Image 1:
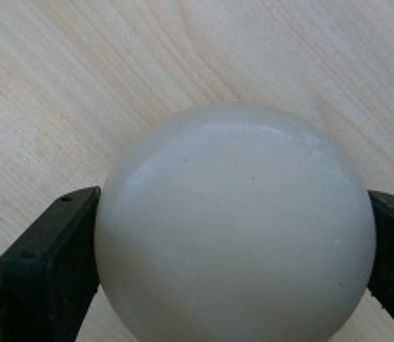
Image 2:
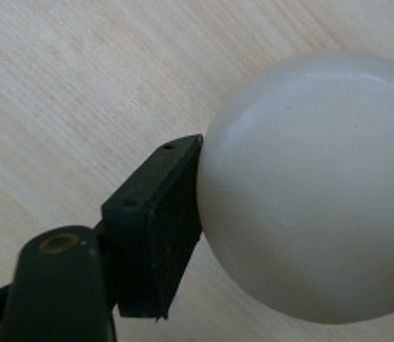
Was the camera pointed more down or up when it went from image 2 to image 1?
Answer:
up
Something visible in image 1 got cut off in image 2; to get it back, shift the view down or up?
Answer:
up
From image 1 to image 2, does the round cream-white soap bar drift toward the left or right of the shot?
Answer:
right
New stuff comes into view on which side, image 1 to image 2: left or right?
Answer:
left
